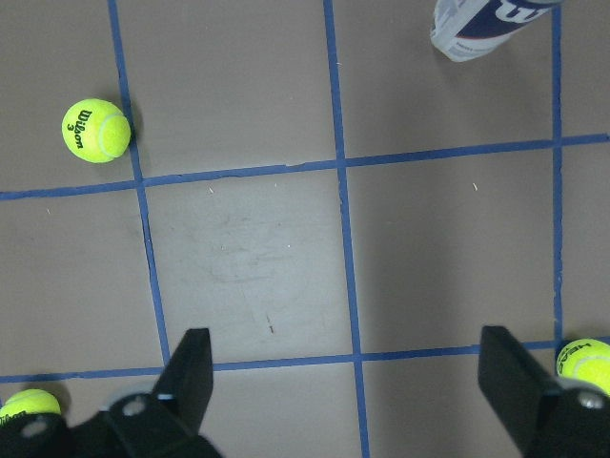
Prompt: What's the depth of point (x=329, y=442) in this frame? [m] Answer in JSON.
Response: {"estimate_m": 0.566}

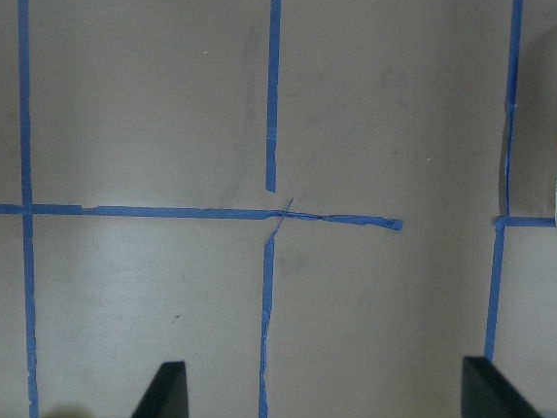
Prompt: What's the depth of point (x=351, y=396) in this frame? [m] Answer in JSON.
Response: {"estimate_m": 0.480}

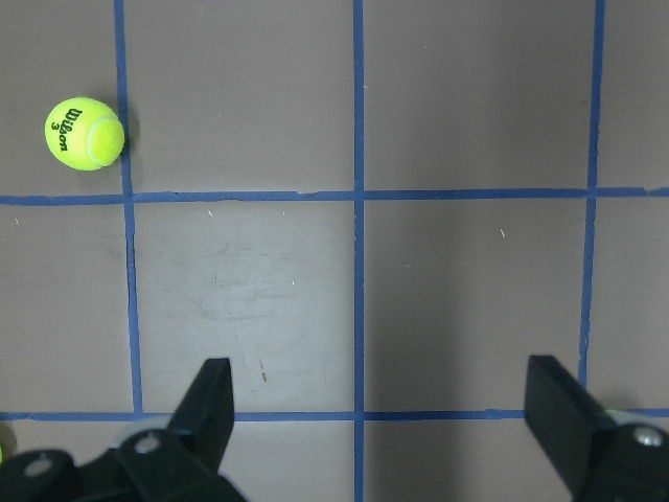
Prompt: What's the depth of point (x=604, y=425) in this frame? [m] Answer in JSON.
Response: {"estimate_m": 0.107}

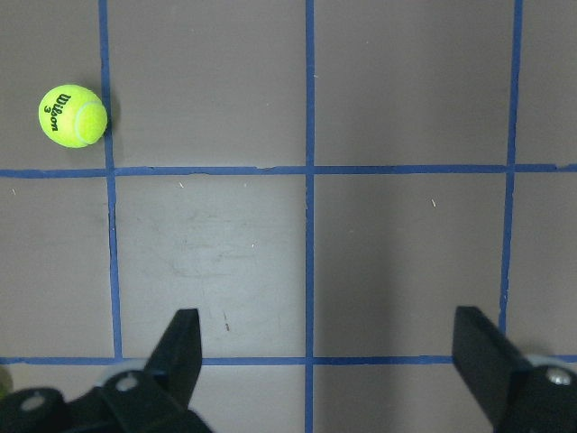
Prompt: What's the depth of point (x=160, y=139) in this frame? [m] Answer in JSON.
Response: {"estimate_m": 0.498}

